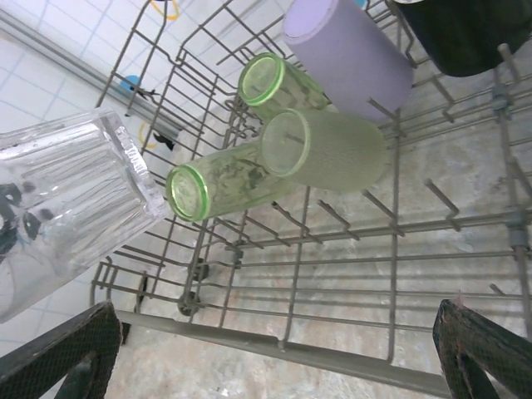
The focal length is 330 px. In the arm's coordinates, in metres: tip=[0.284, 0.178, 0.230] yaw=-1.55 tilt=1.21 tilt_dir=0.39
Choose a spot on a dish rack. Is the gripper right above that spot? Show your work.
Dish rack: pixel (353, 269)
Spot straight below the gripper: (493, 379)
Error right in the image ≈ -0.093 m
Error up in the image ≈ 0.107 m
Image right, in the arm's axes = (cos(yaw), sin(yaw)) = (cos(-1.55), sin(-1.55)) = (0.021, -1.000)
Image up, in the arm's axes = (-sin(yaw), cos(yaw)) = (1.000, 0.021)
Move = error right × image right + error up × image up = -0.093 × (0.021, -1.000) + 0.107 × (1.000, 0.021) = (0.105, 0.095) m
New position = tip + move = (0.284, 0.178) + (0.105, 0.095) = (0.389, 0.273) m
Distance to move = √(0.105² + 0.095²) = 0.142 m
Lined up (within 0.02 m)? 0.142 ≥ 0.02, so no
